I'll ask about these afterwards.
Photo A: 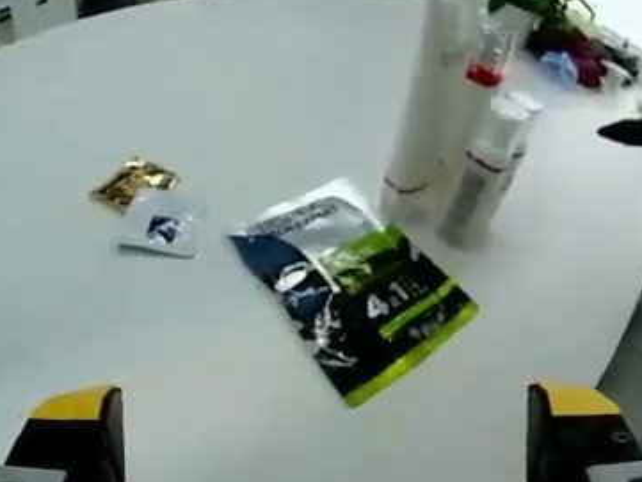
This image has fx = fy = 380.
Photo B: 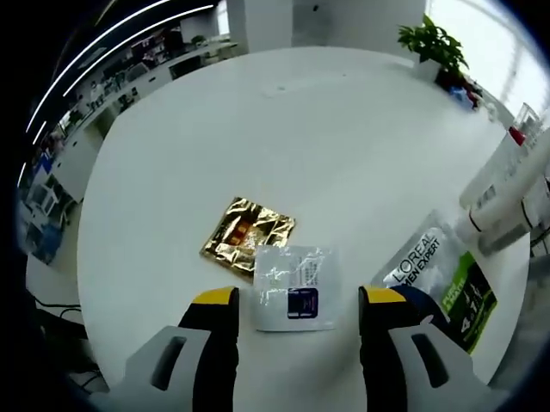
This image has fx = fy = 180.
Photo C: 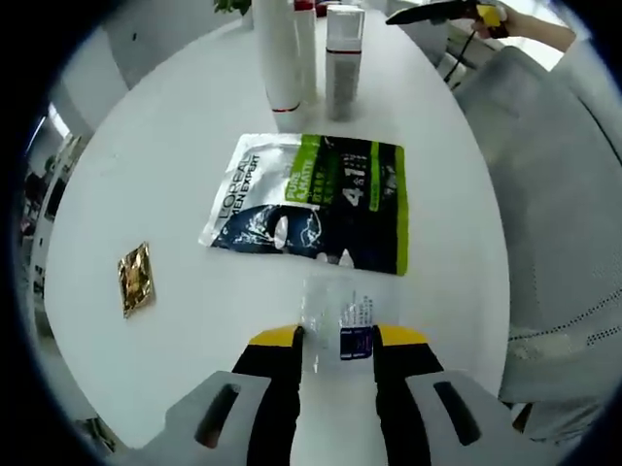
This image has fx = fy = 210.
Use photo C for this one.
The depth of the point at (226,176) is sixteen centimetres.
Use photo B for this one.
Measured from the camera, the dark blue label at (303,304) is eleven centimetres away.
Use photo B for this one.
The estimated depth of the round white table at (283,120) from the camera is twenty-four centimetres.
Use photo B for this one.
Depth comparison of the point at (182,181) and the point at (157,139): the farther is the point at (157,139).
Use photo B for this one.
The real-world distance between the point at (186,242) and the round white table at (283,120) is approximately twenty centimetres.
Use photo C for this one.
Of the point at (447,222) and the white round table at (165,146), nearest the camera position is the point at (447,222).
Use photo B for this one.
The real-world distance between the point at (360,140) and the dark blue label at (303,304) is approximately twenty centimetres.
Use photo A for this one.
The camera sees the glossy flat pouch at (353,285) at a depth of twenty-five centimetres.
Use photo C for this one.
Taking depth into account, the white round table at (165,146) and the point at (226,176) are fifteen centimetres apart.
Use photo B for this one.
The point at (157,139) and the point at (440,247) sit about forty-two centimetres from each other.
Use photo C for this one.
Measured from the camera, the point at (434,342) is twelve centimetres away.
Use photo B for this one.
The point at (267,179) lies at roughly eighteen centimetres from the camera.
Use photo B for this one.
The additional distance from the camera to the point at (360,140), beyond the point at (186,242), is five centimetres.
